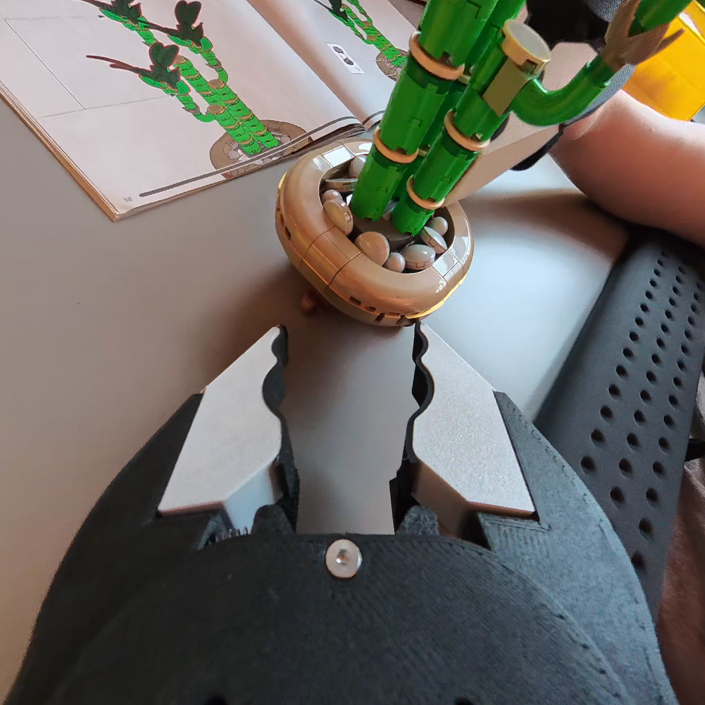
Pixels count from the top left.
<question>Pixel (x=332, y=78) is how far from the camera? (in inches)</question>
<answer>Estimated at 9.6 inches.</answer>
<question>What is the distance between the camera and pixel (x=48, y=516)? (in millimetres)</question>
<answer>Pixel (x=48, y=516) sits about 106 millimetres away.</answer>
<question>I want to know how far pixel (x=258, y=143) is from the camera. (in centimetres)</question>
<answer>Depth: 19.8 centimetres.</answer>
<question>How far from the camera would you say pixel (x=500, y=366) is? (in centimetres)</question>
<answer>Looks like 20.4 centimetres.</answer>
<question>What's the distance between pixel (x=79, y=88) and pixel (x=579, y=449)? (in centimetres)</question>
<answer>That's roughly 35.3 centimetres.</answer>
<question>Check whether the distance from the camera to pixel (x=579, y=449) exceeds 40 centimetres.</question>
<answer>no</answer>
